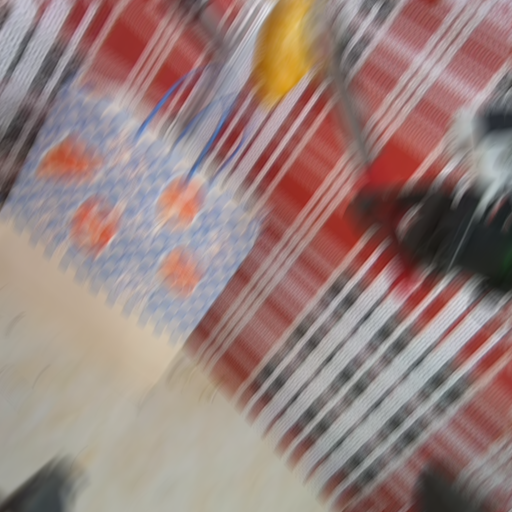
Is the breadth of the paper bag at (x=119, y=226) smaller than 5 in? nope
